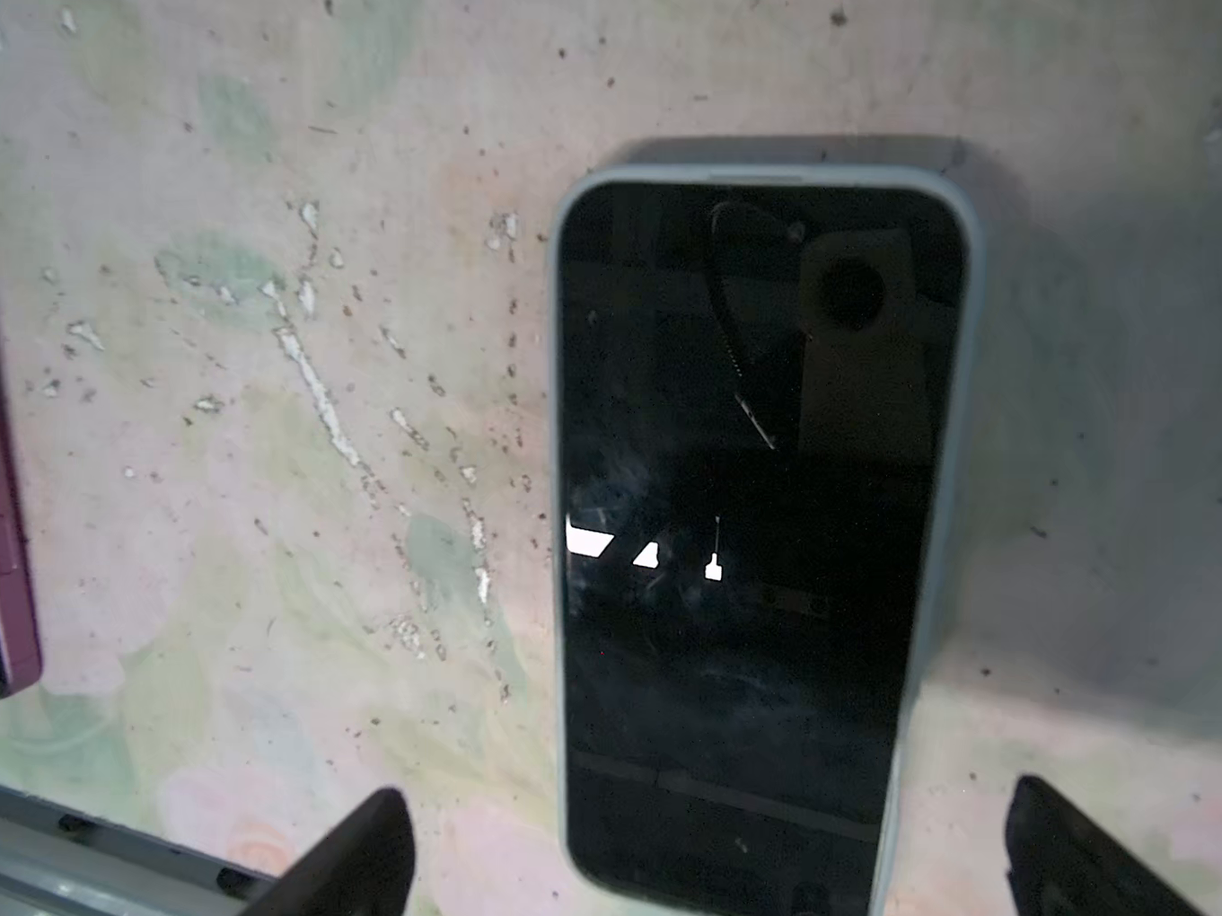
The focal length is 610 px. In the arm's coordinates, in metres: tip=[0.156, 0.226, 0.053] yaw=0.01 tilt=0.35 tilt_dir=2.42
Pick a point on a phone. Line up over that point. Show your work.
Phone: at (754, 557)
Going straight down, the gripper lands at: (732, 695)
Error right in the picture ~ 0.004 m
Error up in the picture ~ 0.028 m
Picture right, in the arm's axes = (cos(yaw), sin(yaw)) = (cos(0.01), sin(0.01)) = (1.000, 0.010)
Picture up, in the arm's axes = (-sin(yaw), cos(yaw)) = (-0.010, 1.000)
Move = error right * picture right + error up * picture up = 0.004 * (1.000, 0.010) + 0.028 * (-0.010, 1.000) = (0.004, 0.028) m
New position = tip + move = (0.156, 0.226) + (0.004, 0.028) = (0.160, 0.254) m
Length of the move = sqrt(0.004**2 + 0.028**2) = 0.028 m
Lined up to begin with (within 0.02 m)? 0.028 >= 0.02, so no
